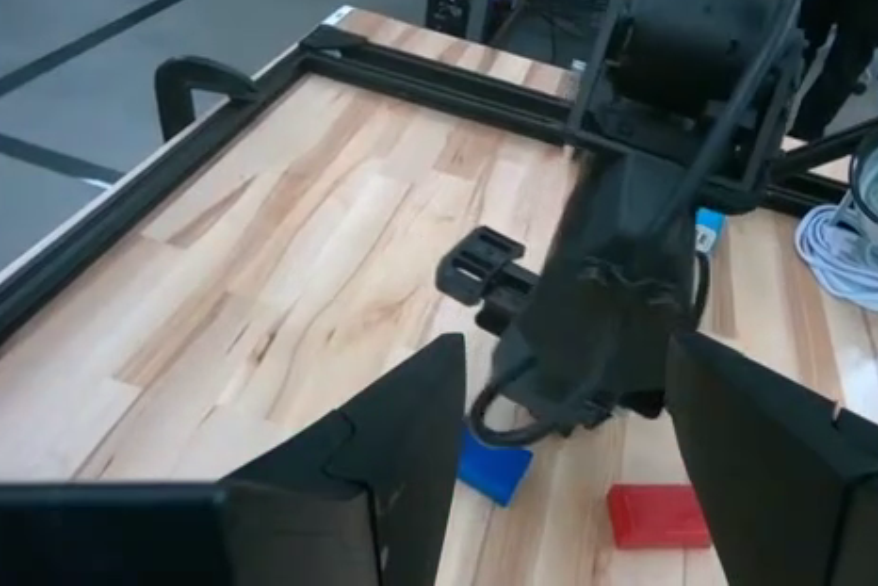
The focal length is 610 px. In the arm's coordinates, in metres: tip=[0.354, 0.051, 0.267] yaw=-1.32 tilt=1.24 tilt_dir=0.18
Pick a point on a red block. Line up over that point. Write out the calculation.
Red block: at (654, 511)
Where the gripper would land: below the image
Error right in the image: about 0.122 m
Error up in the image: about 0.115 m
Image right, in the arm's axes = (cos(yaw), sin(yaw)) = (cos(-1.32), sin(-1.32)) = (0.248, -0.969)
Image up, in the arm's axes = (-sin(yaw), cos(yaw)) = (0.969, 0.248)
Move = error right * image right + error up * image up = 0.122 * (0.248, -0.969) + 0.115 * (0.969, 0.248) = (0.142, -0.090) m
New position = tip + move = (0.354, 0.051) + (0.142, -0.090) = (0.496, -0.039) m
Length of the move = sqrt(0.142^2 + (-0.090)^2) = 0.168 m
Lined up before the move (within 0.02 m)? 0.168 >= 0.02, so no
